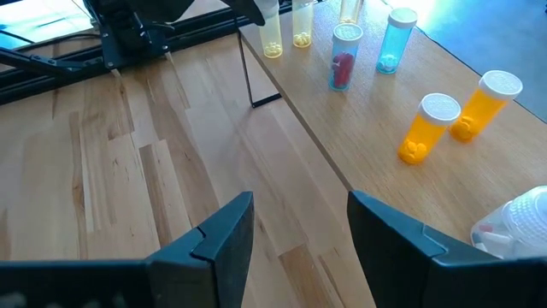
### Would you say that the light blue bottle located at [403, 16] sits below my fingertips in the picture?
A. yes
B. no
B. no

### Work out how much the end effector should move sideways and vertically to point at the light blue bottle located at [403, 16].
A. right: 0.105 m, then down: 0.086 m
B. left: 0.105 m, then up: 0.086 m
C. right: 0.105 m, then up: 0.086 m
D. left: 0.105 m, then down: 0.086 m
C. right: 0.105 m, then up: 0.086 m

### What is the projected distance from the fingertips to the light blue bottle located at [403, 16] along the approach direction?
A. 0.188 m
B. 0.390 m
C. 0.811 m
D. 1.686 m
A. 0.188 m

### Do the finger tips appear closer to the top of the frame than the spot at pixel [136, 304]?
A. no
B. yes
B. yes

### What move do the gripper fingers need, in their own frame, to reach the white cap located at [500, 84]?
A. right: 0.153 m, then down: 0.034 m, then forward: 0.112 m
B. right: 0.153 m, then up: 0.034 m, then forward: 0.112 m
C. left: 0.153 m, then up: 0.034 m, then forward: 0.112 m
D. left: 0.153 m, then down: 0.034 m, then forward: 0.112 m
B. right: 0.153 m, then up: 0.034 m, then forward: 0.112 m

